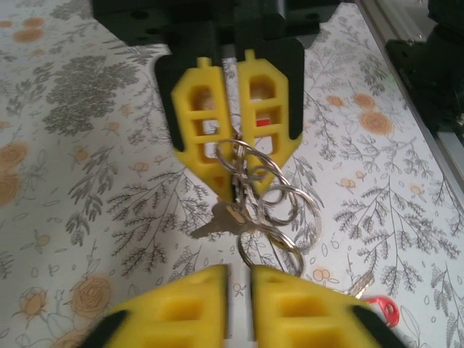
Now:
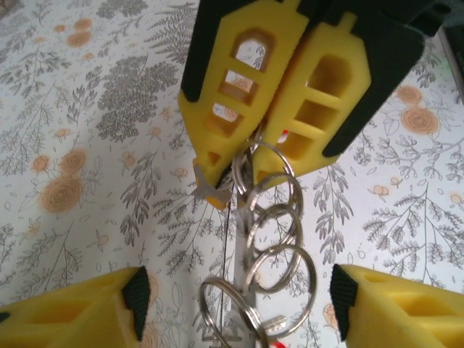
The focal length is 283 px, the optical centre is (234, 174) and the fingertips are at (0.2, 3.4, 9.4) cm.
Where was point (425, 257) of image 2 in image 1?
[396, 244]
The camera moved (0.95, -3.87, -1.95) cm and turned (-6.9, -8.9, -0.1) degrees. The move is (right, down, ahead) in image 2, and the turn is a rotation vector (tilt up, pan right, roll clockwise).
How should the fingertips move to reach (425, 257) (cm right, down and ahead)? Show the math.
Match in image 1: (396, 244)
Lens distortion: small
With the camera's turn undone = (396, 244) rotated by (6.9, 8.9, 0.1) degrees = (456, 215)
Shift in y = 215 - 257 = -42 px
Pixels from centre = 215 - 174 = 41 px
Depth = (focal length * move down - pixels from centre * move ahead) / shift = (283 * (-3.87) - 41 * (-1.95)) / (-42) = (-1095.21 - (-79.95)) / (-42) = -1015.26 / (-42) = 24.2 cm
Right of the camera ≈ 16.6 cm
Down from the camera ≈ 7.2 cm
From the fingertips = (right, down, depth) - fingertips = (16.6, 7.2, 24.2) - (0.2, 3.4, 9.4) = (16.4, 3.8, 14.8) cm
If I closed now, would that point be between the fingertips? no
